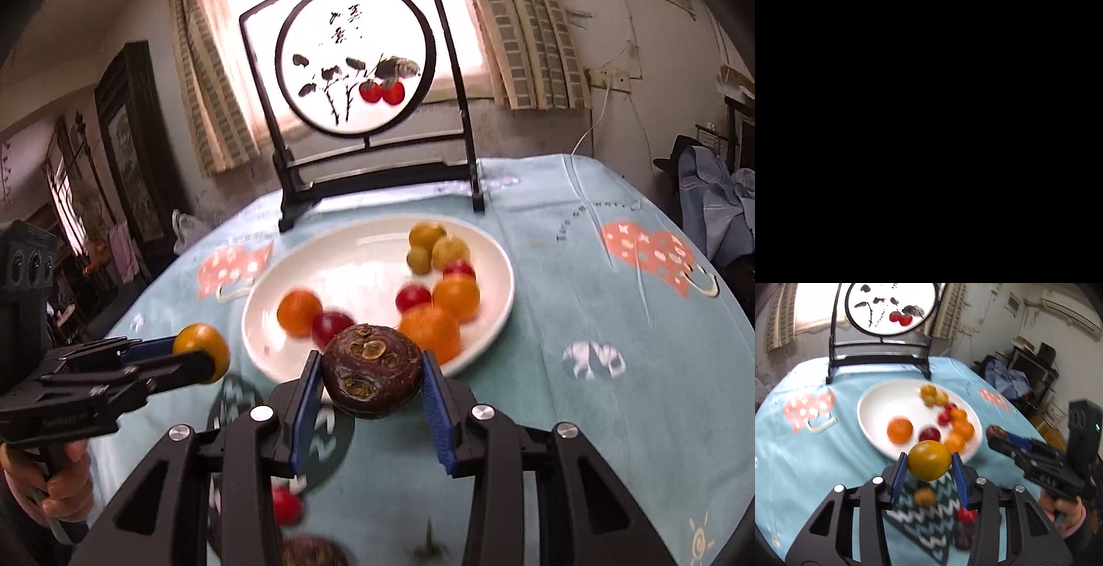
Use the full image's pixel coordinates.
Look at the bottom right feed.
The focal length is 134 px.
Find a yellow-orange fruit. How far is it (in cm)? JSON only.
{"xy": [929, 460], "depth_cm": 10.8}
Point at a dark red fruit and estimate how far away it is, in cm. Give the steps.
Position in the image: (929, 435)
Edge pixels: (919, 434), (940, 434)
Span in pixels = 940 - 919 = 21 px
Physical span ≈ 3.5 cm
Distance from the camera = focal length * physical span / span in pixels = 134 * 3.5 / 21 = 22.3 cm
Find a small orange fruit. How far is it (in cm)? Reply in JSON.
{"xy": [925, 498], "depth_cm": 15.3}
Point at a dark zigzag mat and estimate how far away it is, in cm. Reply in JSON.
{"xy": [927, 520], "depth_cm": 14.5}
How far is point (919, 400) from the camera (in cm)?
33.6
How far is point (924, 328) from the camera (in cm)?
78.4
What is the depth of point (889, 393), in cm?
30.9
